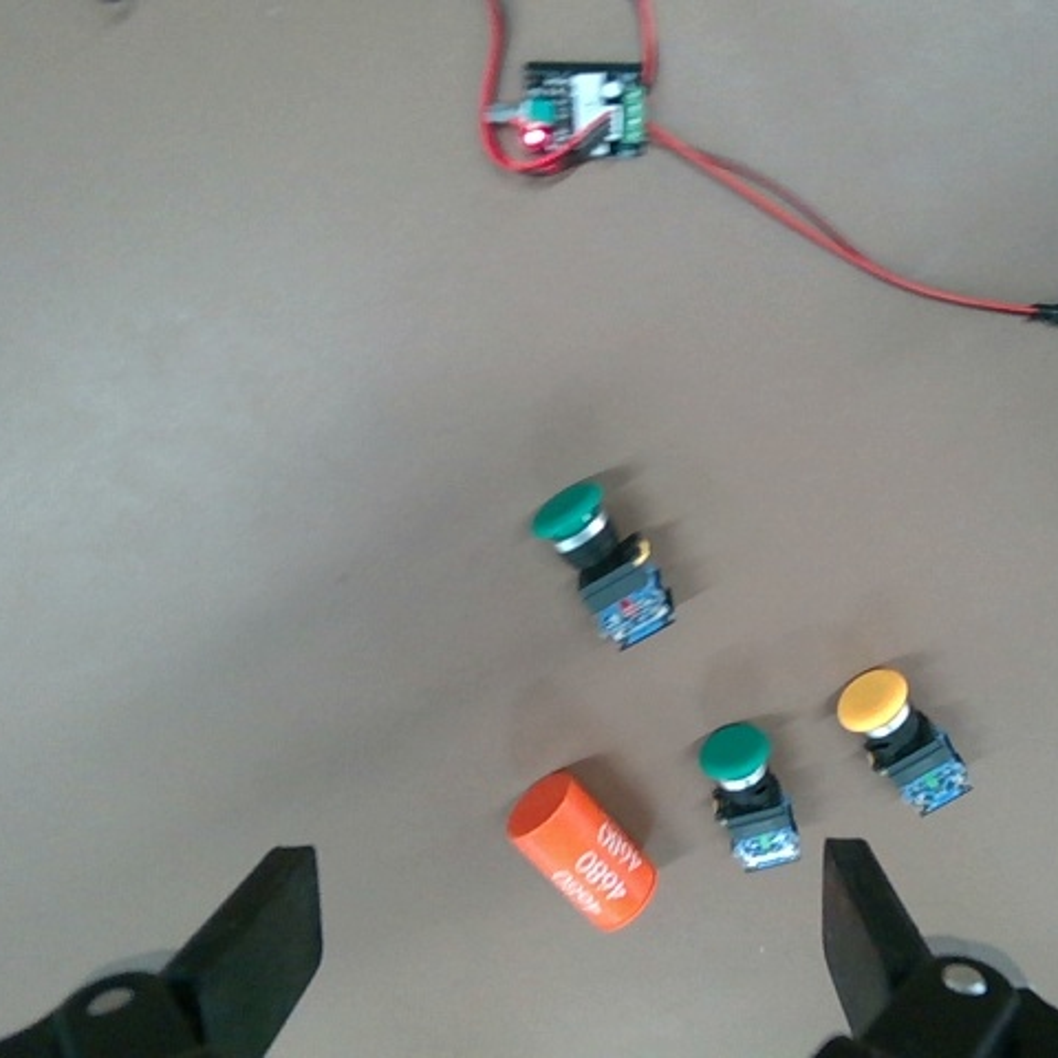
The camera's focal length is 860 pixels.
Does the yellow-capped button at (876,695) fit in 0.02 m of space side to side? No
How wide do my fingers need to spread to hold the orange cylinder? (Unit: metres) The orange cylinder: about 0.046 m.
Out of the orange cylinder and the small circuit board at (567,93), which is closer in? The small circuit board is closer.
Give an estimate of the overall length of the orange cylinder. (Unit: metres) It comes to about 0.090 m.
